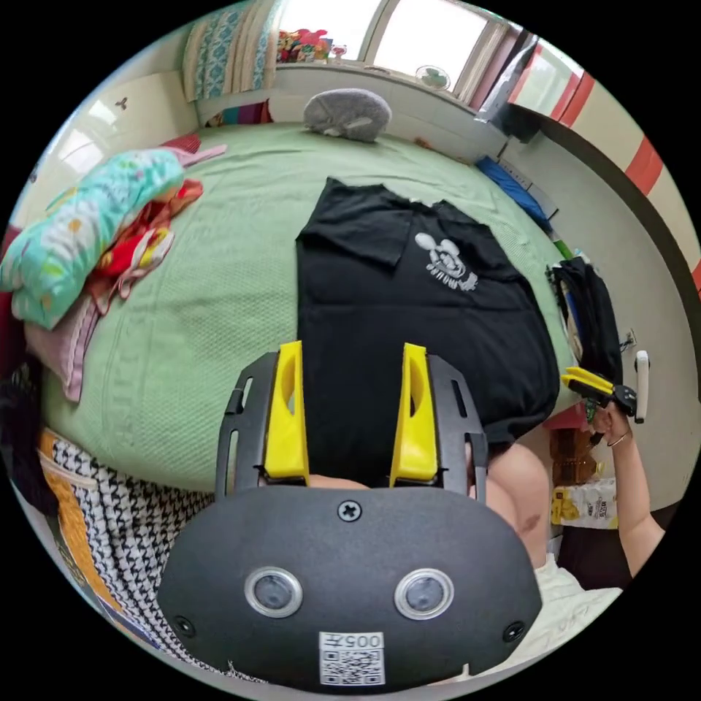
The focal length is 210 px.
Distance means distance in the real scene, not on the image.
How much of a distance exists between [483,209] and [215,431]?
40.41 inches

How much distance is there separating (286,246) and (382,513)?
0.364 meters

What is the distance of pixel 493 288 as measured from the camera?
386 millimetres

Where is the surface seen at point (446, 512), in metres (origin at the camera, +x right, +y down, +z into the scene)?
(0.025, 0.042, 0.044)

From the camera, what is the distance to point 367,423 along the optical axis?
252 millimetres

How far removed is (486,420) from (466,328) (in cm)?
16.1

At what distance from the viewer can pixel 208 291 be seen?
0.251 m

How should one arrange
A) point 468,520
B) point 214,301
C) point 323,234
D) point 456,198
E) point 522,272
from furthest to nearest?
point 456,198 > point 522,272 > point 323,234 > point 214,301 > point 468,520

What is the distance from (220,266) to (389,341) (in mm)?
292

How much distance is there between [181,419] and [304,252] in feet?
1.005

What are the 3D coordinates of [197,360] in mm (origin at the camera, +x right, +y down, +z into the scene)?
(-210, 4, 227)

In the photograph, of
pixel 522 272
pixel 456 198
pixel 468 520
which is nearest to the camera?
pixel 468 520

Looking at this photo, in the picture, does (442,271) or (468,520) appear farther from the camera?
(442,271)

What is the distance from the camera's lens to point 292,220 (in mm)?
334

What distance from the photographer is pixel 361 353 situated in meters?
0.288

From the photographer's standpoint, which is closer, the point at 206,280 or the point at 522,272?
the point at 206,280

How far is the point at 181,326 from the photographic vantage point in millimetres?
234

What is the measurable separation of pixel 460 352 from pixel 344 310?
7.86 inches

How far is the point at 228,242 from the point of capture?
289 mm

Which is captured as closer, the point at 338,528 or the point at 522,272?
the point at 338,528

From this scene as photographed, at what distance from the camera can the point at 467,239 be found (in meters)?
0.420

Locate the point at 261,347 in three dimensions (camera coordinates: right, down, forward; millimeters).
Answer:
(-120, -13, 249)

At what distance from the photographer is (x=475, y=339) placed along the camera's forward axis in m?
0.328
